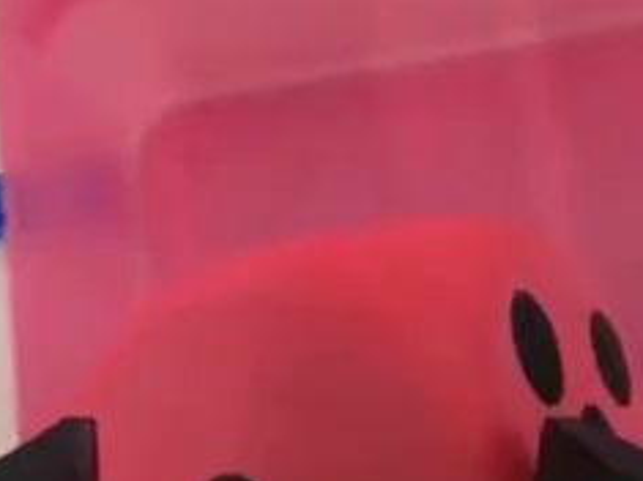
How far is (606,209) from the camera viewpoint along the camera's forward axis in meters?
0.222

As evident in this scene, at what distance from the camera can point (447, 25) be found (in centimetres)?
23.4

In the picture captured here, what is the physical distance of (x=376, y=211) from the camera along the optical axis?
0.741 ft

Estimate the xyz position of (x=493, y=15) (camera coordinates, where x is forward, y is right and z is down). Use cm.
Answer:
(23.4, 4.3, -5.7)

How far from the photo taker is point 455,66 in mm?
235

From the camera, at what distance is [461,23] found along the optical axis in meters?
0.234

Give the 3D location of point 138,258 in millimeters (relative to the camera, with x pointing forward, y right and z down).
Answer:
(227, -48, 5)

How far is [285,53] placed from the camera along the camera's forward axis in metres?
0.234

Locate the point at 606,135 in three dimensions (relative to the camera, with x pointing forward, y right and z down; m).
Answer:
(0.227, 0.069, -0.026)

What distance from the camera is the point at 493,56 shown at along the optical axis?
0.773 ft

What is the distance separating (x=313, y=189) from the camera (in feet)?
0.752

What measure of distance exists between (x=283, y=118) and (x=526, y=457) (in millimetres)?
142

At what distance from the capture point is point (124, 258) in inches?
8.89
